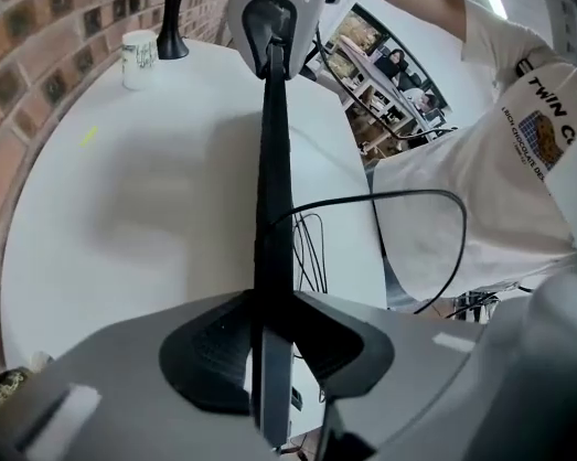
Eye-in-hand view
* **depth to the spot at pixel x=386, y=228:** 32.6 cm
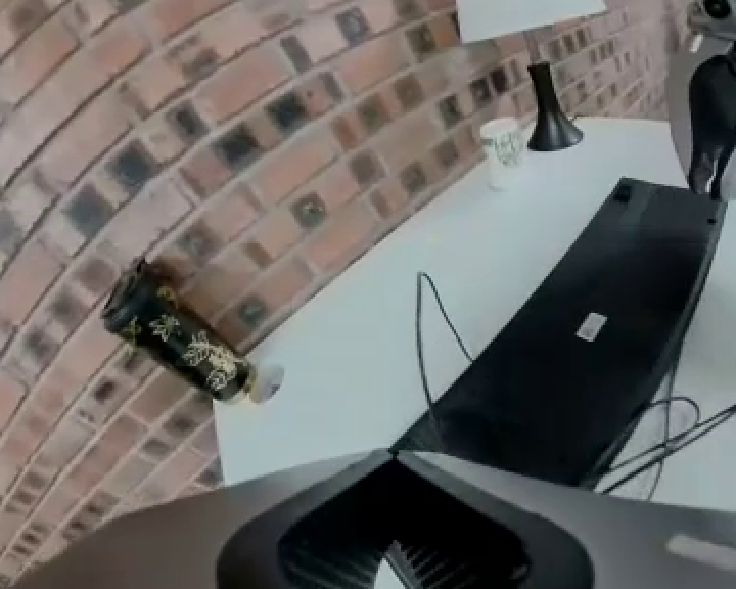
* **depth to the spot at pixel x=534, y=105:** 53.5 cm
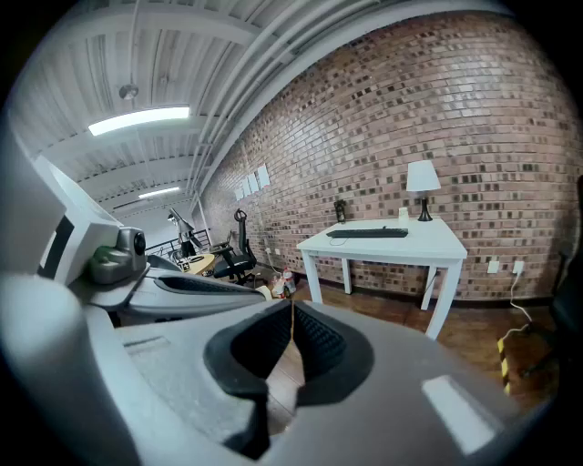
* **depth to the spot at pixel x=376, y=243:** 56.6 cm
